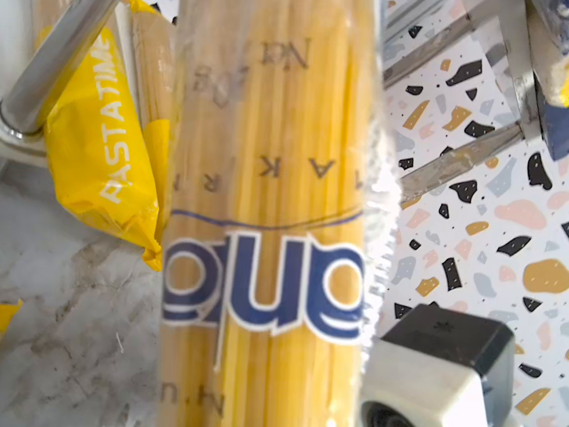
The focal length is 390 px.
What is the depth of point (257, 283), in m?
0.066
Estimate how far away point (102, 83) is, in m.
0.262
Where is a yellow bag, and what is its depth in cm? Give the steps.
Location: (100, 167)
Edge pixels: (50, 170), (145, 145)
Apparent span = sqrt((145 - 50)**2 + (170 - 145)**2) = 98 px
True span ~ 6.1 cm
Depth = focal length * true span / apparent span = 390 * 6.1 / 98 = 24.3 cm
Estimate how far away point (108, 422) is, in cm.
30.5
